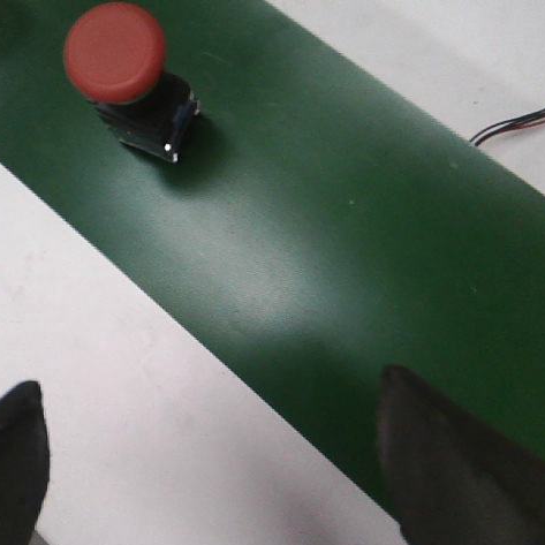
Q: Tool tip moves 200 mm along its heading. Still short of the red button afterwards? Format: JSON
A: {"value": false}
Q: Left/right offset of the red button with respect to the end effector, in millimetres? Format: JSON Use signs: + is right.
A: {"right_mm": -33}
